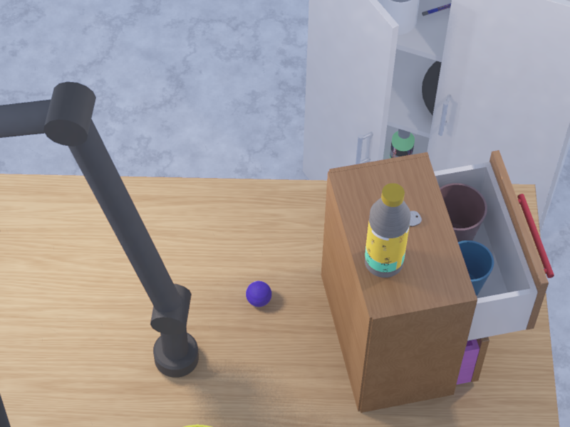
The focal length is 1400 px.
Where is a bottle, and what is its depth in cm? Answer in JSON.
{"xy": [387, 233], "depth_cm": 188.6}
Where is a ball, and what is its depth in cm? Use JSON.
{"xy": [258, 294], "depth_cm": 226.5}
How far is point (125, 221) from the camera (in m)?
1.885
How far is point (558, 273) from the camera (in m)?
3.323
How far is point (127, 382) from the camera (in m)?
2.219
